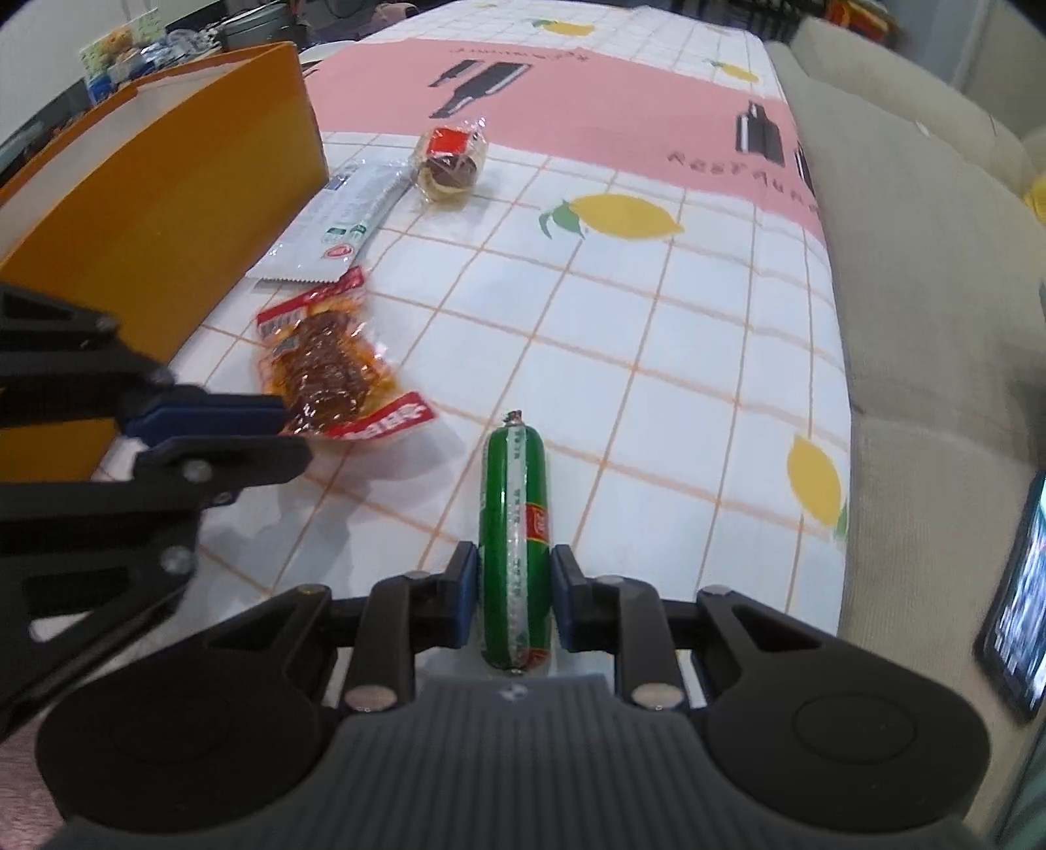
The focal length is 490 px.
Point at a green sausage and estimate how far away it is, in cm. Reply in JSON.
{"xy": [514, 509], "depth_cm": 13.8}
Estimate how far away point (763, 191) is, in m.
0.281
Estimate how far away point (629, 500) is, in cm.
17.9
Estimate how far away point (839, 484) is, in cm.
17.8
